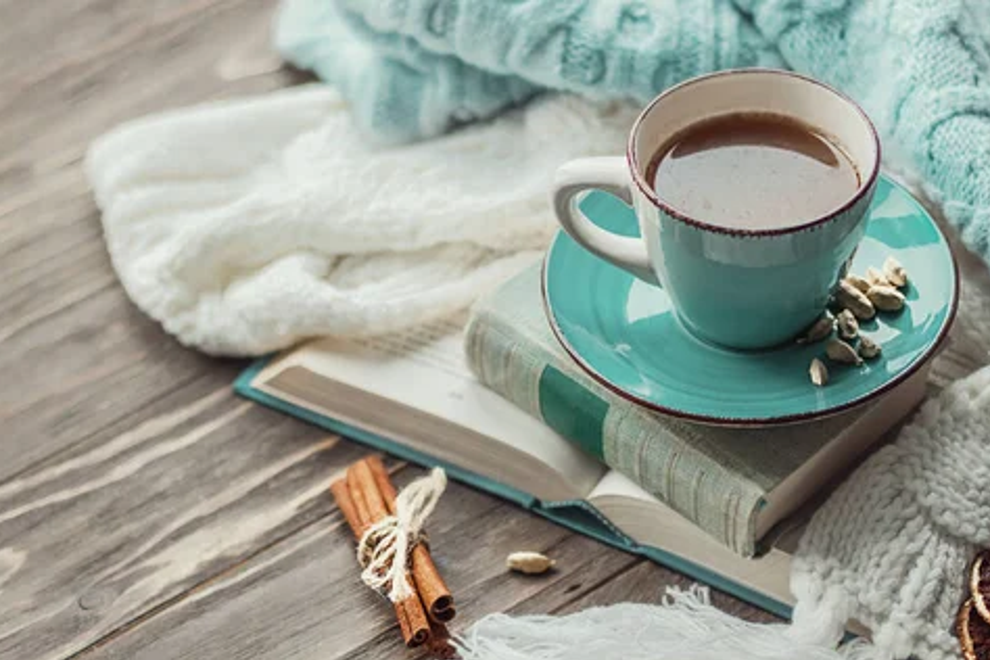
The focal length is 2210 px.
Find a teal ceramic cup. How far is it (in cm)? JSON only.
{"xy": [729, 257], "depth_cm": 77.2}
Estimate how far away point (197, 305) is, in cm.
91.6
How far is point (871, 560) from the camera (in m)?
0.801
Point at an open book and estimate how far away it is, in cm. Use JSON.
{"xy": [500, 445], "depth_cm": 85.4}
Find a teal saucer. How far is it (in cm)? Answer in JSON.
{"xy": [744, 381], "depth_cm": 80.8}
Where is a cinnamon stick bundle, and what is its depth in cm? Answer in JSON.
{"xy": [422, 575], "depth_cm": 82.3}
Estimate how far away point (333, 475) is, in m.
0.874
